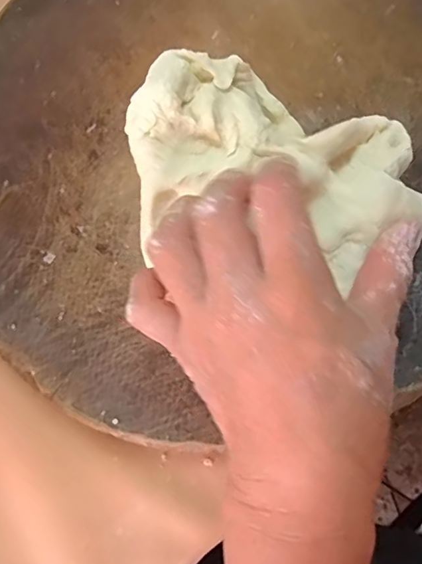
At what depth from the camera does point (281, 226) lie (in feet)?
0.561

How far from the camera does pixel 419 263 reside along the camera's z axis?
260 mm

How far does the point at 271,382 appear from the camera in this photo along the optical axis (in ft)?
0.557

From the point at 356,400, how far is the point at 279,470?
0.035 meters

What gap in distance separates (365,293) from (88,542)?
0.696 ft

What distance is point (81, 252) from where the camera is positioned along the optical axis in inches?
11.36

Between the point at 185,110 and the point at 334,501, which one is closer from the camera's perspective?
the point at 334,501

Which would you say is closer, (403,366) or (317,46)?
(403,366)

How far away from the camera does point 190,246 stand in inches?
7.50

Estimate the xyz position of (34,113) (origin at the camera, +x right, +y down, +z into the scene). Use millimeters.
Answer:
(-110, -106, 313)

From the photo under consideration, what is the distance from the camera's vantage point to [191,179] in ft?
0.757

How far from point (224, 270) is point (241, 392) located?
0.043m

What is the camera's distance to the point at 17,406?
304mm

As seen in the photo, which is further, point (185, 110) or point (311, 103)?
point (311, 103)

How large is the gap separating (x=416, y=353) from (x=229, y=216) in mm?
129

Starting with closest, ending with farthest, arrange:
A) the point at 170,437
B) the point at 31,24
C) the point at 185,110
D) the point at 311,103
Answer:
the point at 185,110 → the point at 170,437 → the point at 311,103 → the point at 31,24

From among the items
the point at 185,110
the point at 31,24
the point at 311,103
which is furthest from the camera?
the point at 31,24

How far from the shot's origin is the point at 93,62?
316mm

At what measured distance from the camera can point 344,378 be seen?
166 millimetres

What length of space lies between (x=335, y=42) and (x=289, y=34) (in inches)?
1.13

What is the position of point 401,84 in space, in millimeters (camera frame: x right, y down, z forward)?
(111, -115, 282)

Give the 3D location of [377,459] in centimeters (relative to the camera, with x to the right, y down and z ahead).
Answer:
(5.6, 5.9, 17.0)

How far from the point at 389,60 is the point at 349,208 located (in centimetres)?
13.8
